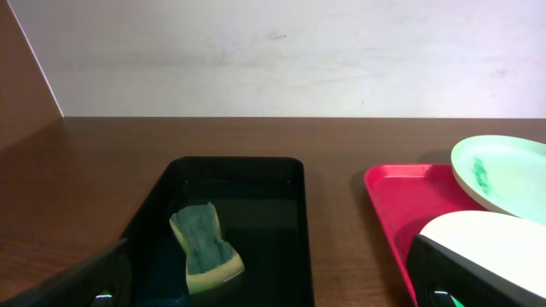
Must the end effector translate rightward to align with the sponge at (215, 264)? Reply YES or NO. NO
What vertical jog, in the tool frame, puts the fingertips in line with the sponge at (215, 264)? down: 0.132 metres
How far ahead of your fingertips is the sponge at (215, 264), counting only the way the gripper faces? 0.113 metres
